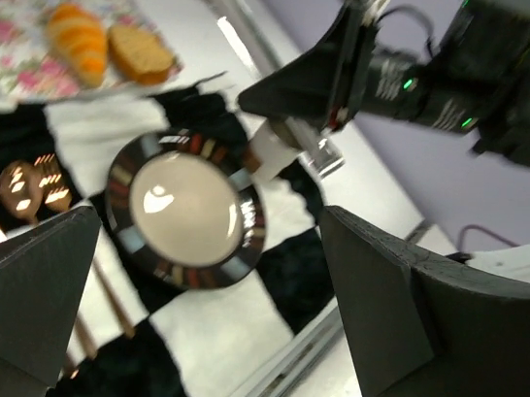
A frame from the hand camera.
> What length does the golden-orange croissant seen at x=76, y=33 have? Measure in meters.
0.11m.
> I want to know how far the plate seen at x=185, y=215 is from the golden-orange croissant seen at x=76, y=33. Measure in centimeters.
29cm.
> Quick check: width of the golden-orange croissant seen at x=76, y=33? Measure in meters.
0.07m.
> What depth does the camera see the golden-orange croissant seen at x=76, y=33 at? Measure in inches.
20in.
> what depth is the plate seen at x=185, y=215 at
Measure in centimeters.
48cm.
